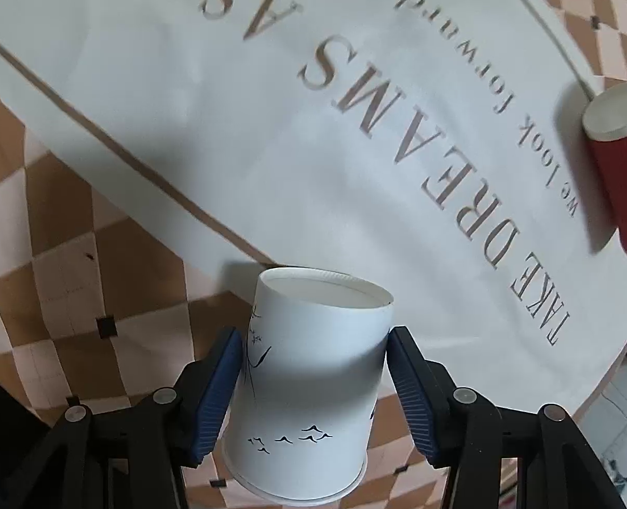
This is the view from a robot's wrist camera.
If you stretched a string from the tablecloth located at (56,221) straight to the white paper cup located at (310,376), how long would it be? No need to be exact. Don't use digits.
twelve centimetres
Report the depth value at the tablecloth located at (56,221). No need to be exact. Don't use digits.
eleven centimetres
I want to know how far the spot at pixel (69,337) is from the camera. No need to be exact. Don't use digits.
twelve centimetres
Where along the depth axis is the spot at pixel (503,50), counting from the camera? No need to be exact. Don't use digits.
eleven centimetres
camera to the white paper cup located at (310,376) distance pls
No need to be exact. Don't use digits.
ten centimetres
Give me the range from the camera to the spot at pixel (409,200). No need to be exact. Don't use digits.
thirteen centimetres
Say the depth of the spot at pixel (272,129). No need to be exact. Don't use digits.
eleven centimetres
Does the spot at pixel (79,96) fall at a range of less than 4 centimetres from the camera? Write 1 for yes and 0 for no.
0
